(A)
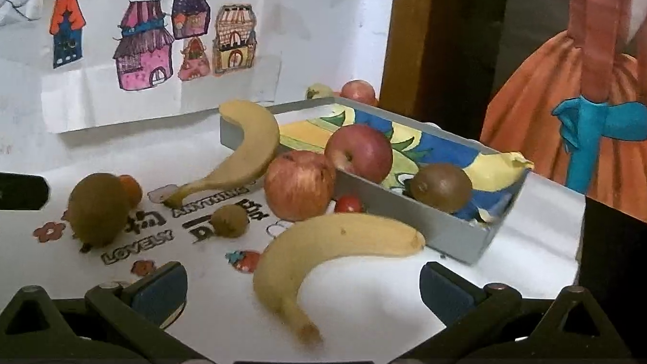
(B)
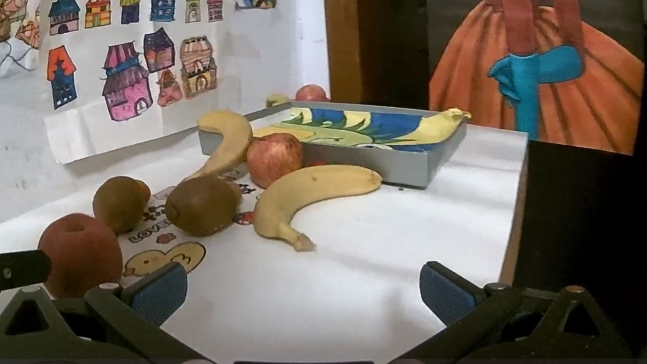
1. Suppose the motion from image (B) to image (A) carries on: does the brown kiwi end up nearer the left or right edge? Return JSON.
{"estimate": "left"}
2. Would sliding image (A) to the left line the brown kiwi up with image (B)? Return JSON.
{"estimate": "no"}
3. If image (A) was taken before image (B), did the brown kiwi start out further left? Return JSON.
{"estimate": "yes"}
